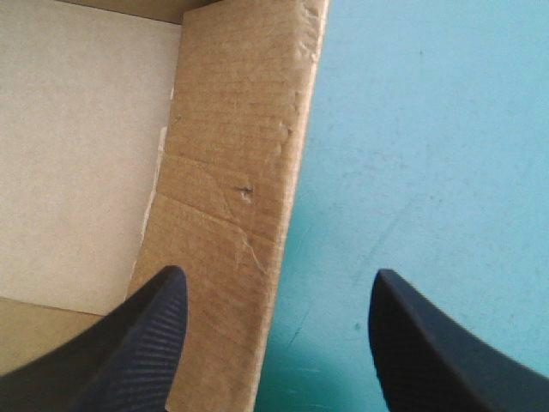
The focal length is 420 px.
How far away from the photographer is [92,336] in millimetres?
81

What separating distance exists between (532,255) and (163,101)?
239 mm

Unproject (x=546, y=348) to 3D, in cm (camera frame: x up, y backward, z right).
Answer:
(-9.9, -26.1, 16.7)

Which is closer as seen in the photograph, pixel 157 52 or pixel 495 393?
pixel 495 393

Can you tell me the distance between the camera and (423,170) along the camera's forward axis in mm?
254

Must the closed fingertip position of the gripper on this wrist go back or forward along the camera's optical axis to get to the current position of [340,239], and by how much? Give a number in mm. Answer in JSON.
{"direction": "forward", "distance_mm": 132}

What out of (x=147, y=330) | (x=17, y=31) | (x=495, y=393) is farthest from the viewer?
(x=17, y=31)

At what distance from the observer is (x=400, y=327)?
3.81 inches

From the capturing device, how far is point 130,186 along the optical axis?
248 millimetres

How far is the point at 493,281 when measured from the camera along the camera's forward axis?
0.847 ft

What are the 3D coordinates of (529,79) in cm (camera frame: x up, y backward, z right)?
(6.4, -25.5, 15.3)

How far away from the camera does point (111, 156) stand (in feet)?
0.809

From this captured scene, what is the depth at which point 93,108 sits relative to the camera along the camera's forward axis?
0.805 ft

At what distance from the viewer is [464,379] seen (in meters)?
0.069

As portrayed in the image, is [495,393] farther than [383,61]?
No

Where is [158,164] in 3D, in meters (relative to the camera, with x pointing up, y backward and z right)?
(0.013, -0.248, -0.067)

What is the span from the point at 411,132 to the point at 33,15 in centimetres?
22.8

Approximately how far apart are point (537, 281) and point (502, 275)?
22 mm

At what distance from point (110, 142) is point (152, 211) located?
0.157ft

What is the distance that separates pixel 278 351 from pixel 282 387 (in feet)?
0.071

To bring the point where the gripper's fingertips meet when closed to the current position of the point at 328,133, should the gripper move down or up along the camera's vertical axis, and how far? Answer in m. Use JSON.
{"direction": "up", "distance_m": 0.064}

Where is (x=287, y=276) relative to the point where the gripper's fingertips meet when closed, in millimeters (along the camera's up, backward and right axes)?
(-22, -131, 7)

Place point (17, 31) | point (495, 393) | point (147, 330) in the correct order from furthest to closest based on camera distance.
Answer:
point (17, 31) → point (147, 330) → point (495, 393)

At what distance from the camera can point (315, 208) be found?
253 mm

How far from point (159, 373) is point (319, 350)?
0.570 feet

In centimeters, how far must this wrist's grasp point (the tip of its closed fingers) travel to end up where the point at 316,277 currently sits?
13.6

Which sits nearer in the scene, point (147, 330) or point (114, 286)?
point (147, 330)
